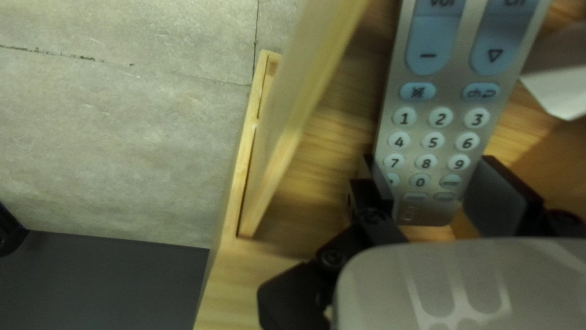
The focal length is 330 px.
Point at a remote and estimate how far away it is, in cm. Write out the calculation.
Pixel: (433, 129)
Endpoints: (385, 94), (498, 116)
Size in the image = sqrt((498 - 385)^2 + (116 - 94)^2) = 115 px
Actual size: about 4.7 cm
Depth = focal length * actual size / size in the image = 330 * 4.7 / 115 = 13.5 cm
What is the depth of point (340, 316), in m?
0.07
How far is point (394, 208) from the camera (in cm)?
16.8
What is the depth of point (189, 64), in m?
0.25
